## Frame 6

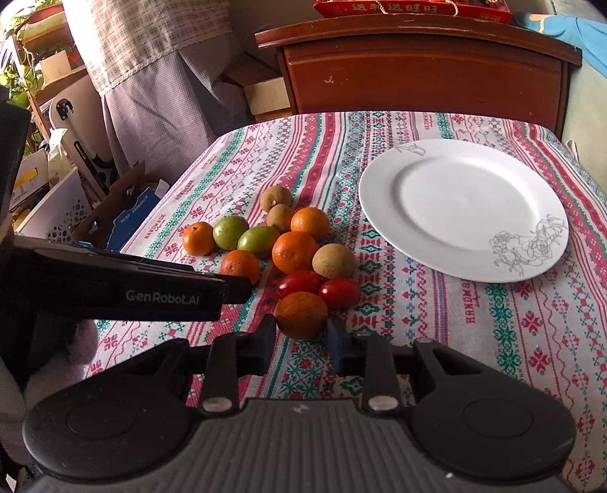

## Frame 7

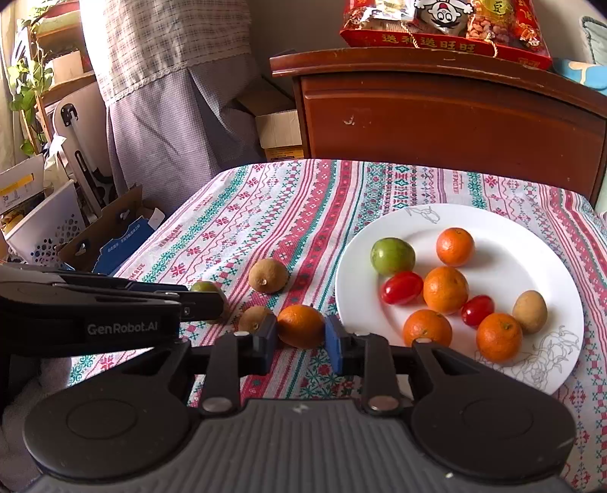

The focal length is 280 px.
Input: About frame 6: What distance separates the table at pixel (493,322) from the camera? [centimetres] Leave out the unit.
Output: 14.6
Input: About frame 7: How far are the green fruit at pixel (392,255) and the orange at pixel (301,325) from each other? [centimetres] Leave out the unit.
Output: 8.8
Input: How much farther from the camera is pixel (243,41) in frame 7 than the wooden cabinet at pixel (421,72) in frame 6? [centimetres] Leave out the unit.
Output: 18.4
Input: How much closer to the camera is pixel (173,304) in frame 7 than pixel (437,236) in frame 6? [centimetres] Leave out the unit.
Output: 8.9
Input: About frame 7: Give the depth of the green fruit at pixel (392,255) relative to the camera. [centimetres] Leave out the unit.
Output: 19.1
